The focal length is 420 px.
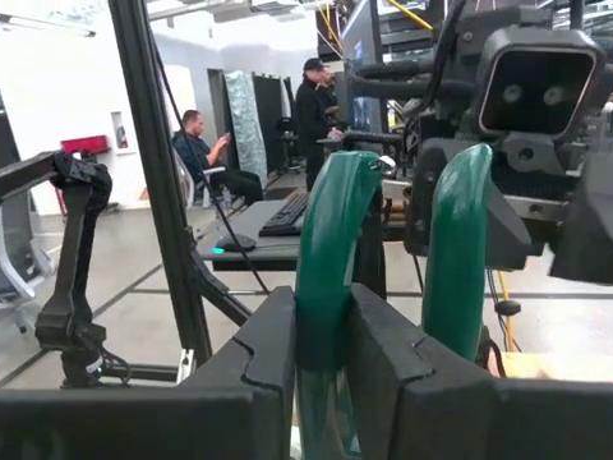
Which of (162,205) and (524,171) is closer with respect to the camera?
(524,171)

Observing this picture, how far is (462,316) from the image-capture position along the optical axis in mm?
100

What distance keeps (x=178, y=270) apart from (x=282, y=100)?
5519 millimetres

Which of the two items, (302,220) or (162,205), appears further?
(302,220)

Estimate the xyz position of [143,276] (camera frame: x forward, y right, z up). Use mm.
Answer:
(3403, -1380, -395)

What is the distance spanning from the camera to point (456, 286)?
0.099 meters

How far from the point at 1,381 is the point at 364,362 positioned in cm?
275.0

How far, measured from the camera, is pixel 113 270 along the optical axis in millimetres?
3632

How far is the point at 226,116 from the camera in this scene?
5.347m

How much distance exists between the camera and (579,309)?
2397 mm

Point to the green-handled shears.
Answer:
(333, 243)

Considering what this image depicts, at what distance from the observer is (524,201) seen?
0.696ft

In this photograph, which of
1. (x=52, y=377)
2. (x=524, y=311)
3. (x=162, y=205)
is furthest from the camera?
(x=524, y=311)

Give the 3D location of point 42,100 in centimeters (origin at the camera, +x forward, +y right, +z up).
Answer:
(516.7, -346.7, 170.6)

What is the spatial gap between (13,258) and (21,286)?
6.85 inches

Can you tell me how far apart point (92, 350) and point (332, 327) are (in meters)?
0.713

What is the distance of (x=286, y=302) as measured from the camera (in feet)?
0.300

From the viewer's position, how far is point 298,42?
225.31 inches
